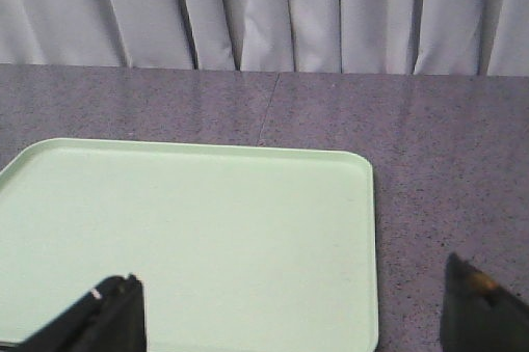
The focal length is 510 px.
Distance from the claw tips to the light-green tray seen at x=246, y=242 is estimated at 0.322 meters.
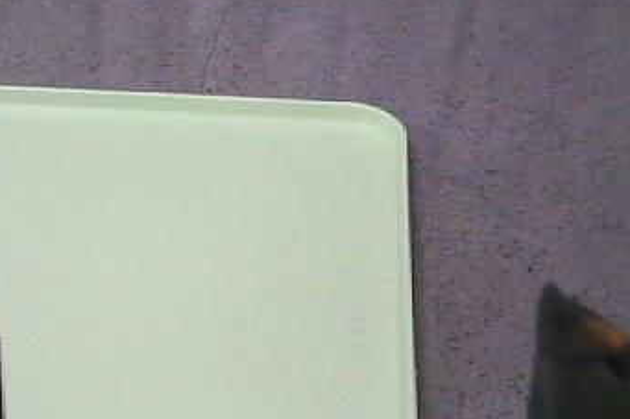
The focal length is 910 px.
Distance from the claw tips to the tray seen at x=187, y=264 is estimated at 0.321 meters.
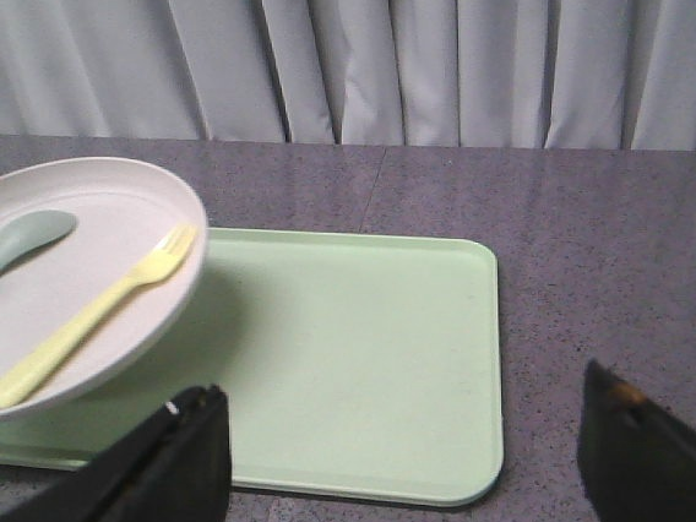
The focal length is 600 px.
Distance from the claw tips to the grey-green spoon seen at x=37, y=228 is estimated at 0.420 meters.
